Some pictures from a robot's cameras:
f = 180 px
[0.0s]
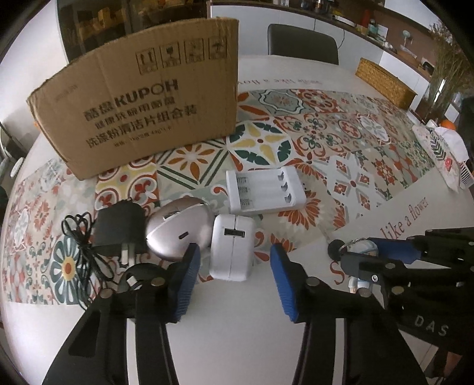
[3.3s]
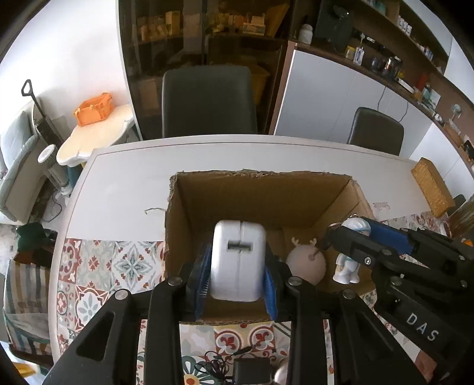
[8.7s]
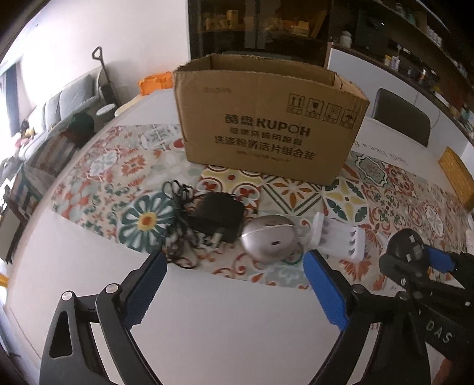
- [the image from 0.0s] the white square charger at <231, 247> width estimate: 28 millimeters
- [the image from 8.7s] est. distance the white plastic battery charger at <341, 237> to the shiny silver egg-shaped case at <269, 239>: 97 millimeters
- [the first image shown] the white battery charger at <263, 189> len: 74 millimeters
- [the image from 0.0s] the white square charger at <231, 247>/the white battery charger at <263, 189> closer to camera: the white square charger
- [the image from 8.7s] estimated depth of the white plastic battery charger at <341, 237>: 192 millimeters
